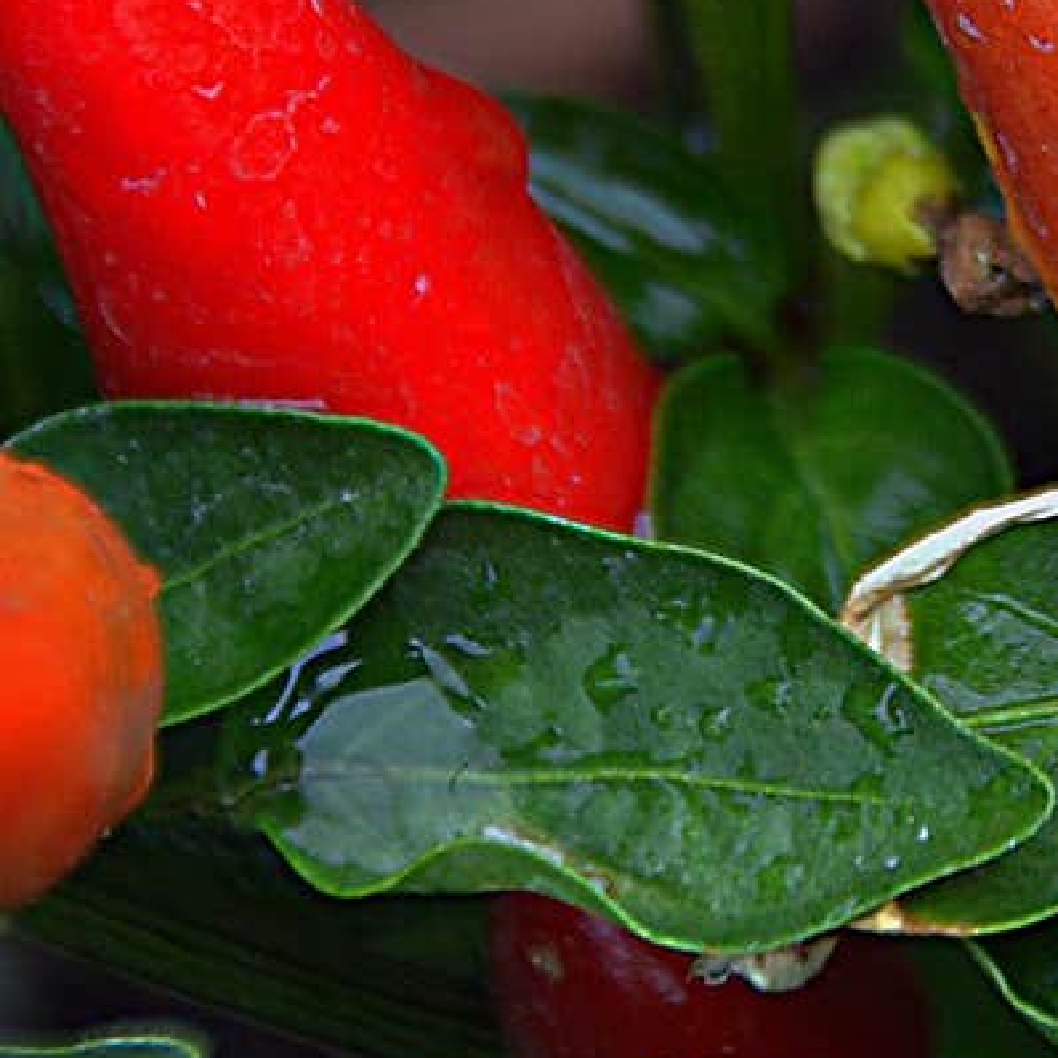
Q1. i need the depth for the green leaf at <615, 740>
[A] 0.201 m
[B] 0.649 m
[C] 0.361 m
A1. A

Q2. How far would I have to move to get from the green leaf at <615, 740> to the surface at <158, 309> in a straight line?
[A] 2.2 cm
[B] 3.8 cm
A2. A

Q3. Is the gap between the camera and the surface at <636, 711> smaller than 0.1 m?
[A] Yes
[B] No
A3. B

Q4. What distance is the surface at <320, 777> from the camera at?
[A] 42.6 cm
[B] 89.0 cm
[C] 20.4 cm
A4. C

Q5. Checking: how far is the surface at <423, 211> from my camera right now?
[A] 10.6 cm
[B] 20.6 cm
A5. B

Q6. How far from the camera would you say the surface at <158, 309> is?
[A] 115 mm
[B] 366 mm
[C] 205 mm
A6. C

